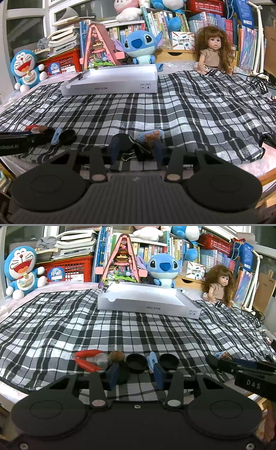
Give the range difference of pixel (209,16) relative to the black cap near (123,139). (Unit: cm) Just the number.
27.8
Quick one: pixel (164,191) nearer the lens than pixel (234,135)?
yes
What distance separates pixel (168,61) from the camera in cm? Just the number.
59.1
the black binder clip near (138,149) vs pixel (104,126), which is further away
pixel (104,126)
